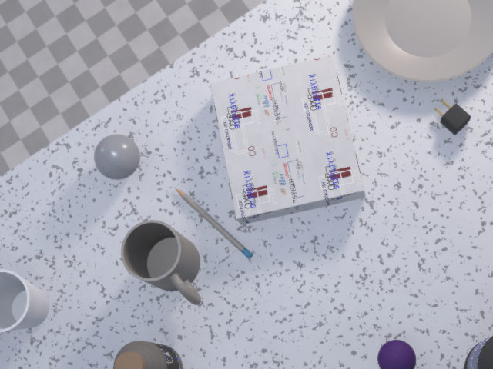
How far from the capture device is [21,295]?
107.1cm

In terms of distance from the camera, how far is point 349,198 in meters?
1.024

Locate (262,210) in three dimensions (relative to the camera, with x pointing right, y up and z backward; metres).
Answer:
(0.019, -0.030, -1.013)

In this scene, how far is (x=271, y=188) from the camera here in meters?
1.017

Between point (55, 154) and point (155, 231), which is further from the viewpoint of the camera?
point (55, 154)

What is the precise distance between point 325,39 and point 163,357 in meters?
0.444

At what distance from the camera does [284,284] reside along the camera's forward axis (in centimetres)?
102.6

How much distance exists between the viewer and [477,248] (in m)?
1.001

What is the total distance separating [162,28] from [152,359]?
115.6 cm

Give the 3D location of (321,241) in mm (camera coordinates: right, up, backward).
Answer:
(90, -68, -1031)

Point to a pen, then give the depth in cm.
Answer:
[215,224], 104.9 cm

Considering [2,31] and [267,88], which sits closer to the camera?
[267,88]

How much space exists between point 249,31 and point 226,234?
0.267 m

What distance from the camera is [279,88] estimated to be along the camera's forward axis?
41.11 inches

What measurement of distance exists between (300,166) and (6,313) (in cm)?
40.1

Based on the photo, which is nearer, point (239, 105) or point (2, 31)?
point (239, 105)

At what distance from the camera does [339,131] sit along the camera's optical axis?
1020 millimetres

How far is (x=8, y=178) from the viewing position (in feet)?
3.657
